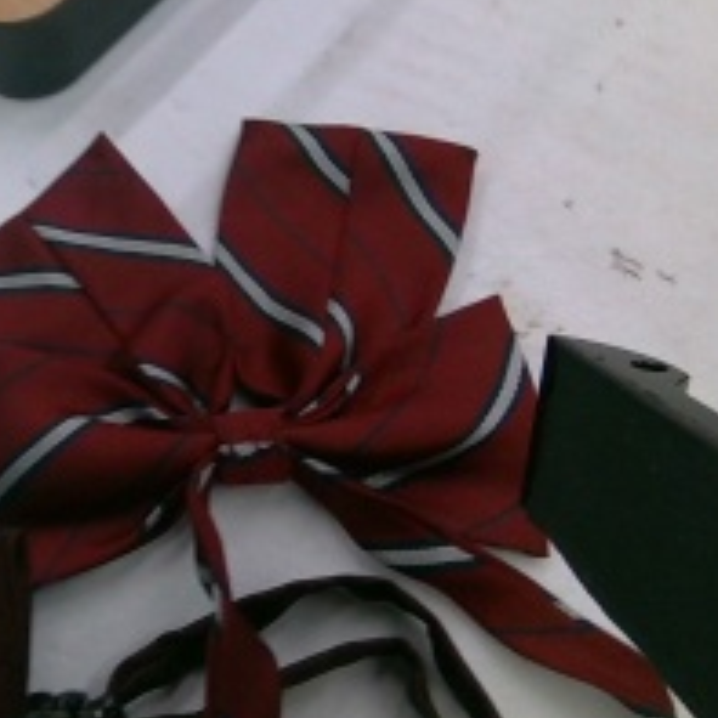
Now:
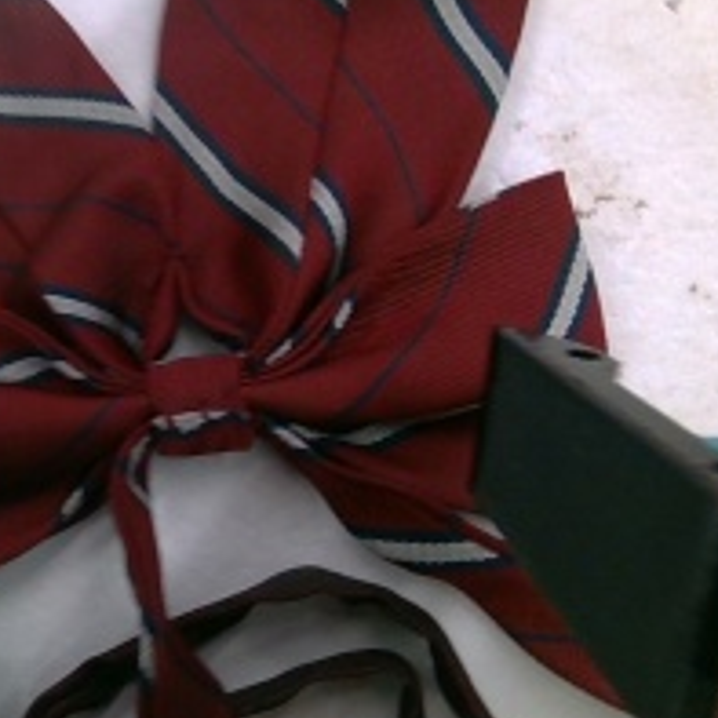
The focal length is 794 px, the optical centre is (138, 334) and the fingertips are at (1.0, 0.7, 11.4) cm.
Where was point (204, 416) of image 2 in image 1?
[256, 446]
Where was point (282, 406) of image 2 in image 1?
[312, 442]
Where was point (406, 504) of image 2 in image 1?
[403, 518]
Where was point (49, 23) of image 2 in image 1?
[145, 195]
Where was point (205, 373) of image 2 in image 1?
[255, 419]
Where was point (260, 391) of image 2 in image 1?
[295, 432]
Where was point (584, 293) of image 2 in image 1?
[521, 382]
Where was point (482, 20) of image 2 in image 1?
[440, 205]
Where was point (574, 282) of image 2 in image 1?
[512, 372]
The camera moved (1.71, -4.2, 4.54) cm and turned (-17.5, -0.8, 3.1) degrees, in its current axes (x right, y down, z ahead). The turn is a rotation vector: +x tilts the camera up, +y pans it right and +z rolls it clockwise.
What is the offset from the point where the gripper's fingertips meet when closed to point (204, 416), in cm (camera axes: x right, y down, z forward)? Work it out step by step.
In image 1: (256, 446)
Lens distortion: small
With the camera's turn undone = (256, 446) rotated by (17.5, 0.8, -3.1) degrees = (267, 195)
Shift in y = 195 - 416 = -221 px
Pixels from centre = 195 - 334 = -139 px
Depth = (focal length * move down - pixels from centre * move ahead) / shift = (794 * (-4.2) - (-139) * 4.54) / (-221) = (-3334.8 - (-631.06)) / (-221) = -2703.74 / (-221) = 12.2 cm
Right of the camera = (x - centre x) * depth / focal length = (204 - 138) * 12.2 / 794 = 1.0 cm
Down from the camera = (y - centre y) * depth / focal length = (416 - 334) * 12.2 / 794 = 1.3 cm
Offset = (right, down, depth) - fingertips = (1.0, 1.3, 12.2) - (1.0, 0.7, 11.4) = (0.0, 0.6, 0.8) cm
Is that point where the fingertips would close? maybe
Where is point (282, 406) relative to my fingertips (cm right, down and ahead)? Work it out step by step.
In image 1: (312, 442)
Lens distortion: small
With the camera's turn undone = (312, 442) rotated by (17.5, 0.8, -3.1) degrees = (324, 188)
Shift in y = 188 - 406 = -218 px
Pixels from centre = 188 - 334 = -146 px
Depth = (focal length * move down - pixels from centre * move ahead) / shift = (794 * (-4.2) - (-146) * 4.54) / (-218) = (-3334.8 - (-662.84)) / (-218) = -2671.96 / (-218) = 12.3 cm
Right of the camera = (x - centre x) * depth / focal length = (282 - 138) * 12.3 / 794 = 2.2 cm
Down from the camera = (y - centre y) * depth / focal length = (406 - 334) * 12.3 / 794 = 1.1 cm
Offset = (right, down, depth) - fingertips = (2.2, 1.1, 12.3) - (1.0, 0.7, 11.4) = (1.2, 0.4, 0.9) cm
Is that point where the fingertips would close? maybe
